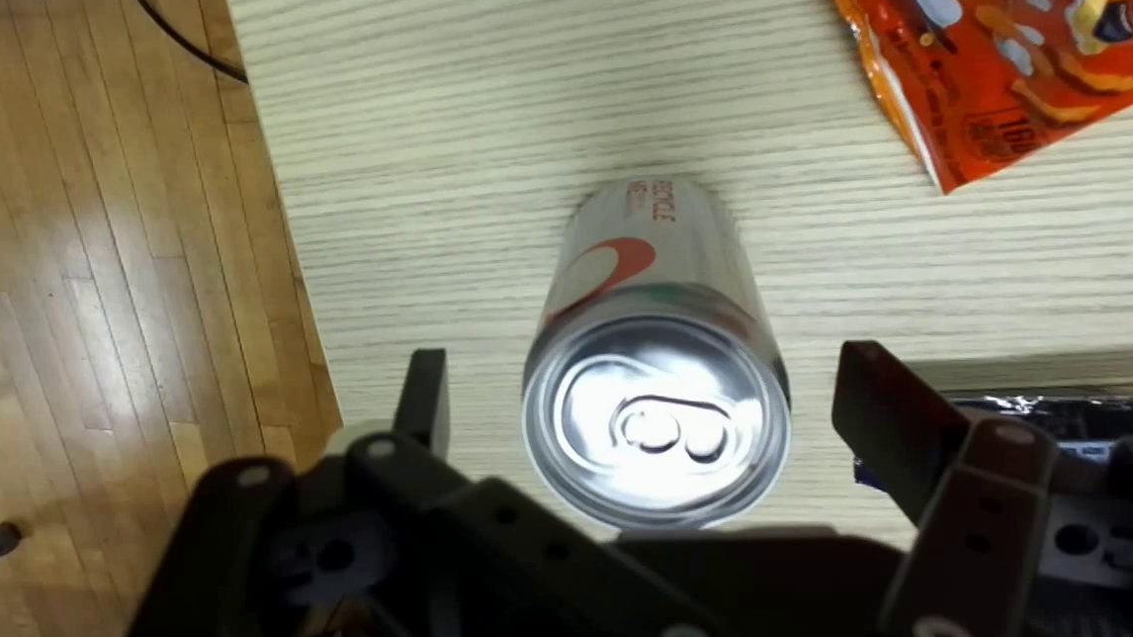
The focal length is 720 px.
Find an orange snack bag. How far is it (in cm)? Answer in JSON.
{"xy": [990, 24], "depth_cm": 16.9}
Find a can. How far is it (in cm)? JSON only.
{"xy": [655, 392], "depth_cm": 14.5}
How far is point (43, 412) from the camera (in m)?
1.355
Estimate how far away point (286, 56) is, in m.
0.237
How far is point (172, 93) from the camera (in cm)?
103.7
